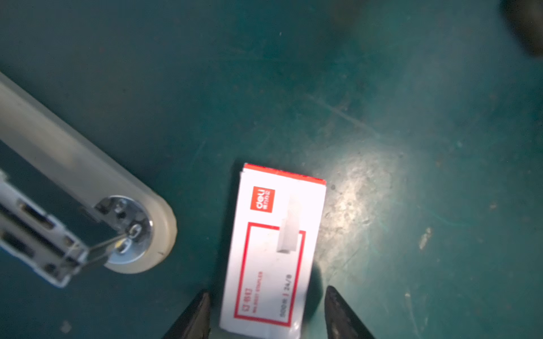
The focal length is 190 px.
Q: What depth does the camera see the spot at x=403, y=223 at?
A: 10.1 centimetres
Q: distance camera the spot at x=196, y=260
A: 9.5 centimetres
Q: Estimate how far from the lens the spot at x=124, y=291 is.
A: 9.3 centimetres
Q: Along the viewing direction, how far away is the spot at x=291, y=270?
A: 8.4 centimetres
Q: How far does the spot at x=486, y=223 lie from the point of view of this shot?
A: 10.4 centimetres
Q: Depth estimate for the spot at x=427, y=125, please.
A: 9.8 centimetres
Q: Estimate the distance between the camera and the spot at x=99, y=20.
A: 8.5 centimetres
